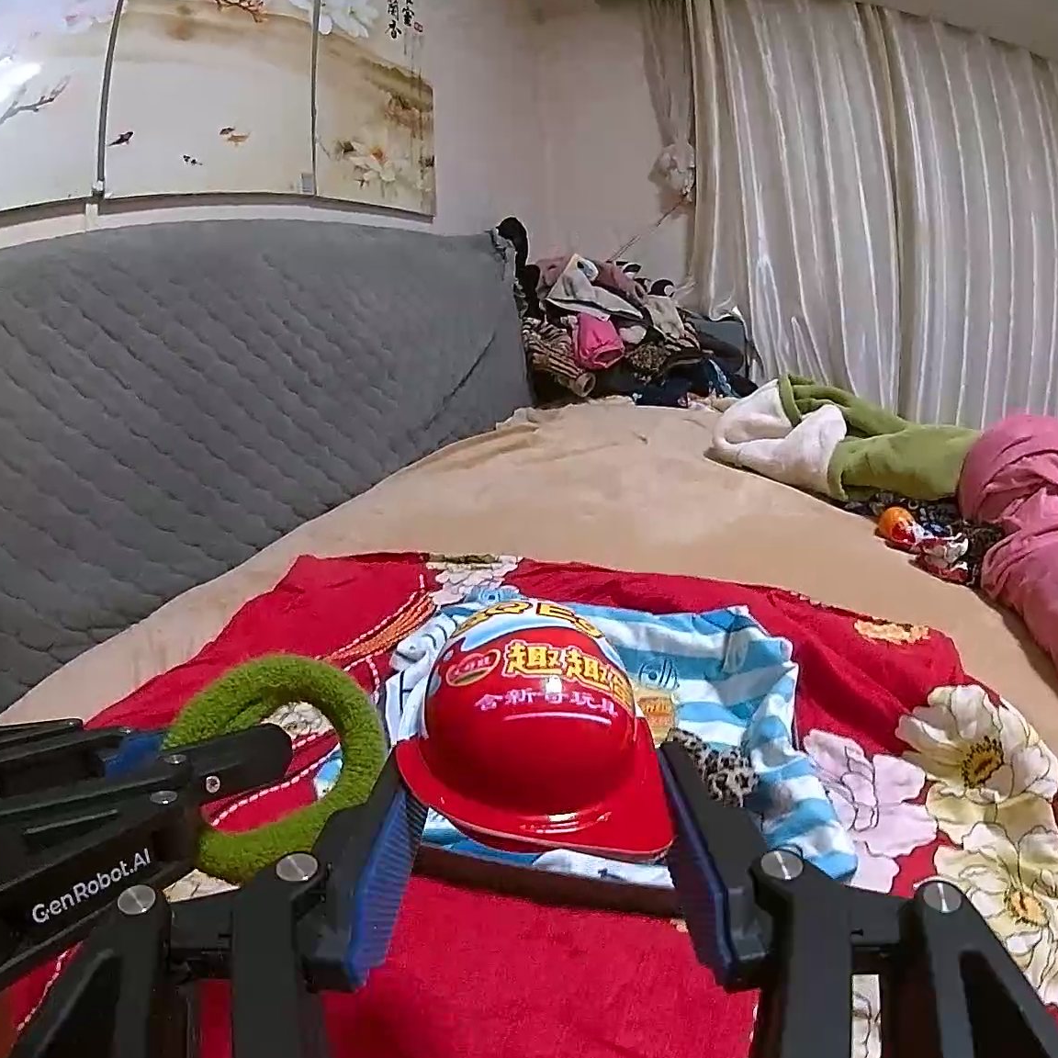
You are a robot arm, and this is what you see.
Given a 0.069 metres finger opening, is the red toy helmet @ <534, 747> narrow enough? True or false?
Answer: True.
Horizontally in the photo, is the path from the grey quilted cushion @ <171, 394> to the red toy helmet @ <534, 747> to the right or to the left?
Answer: Right.
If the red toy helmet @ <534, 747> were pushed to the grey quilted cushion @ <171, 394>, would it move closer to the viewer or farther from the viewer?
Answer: Farther.
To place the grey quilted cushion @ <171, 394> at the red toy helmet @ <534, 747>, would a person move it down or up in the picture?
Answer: Down.
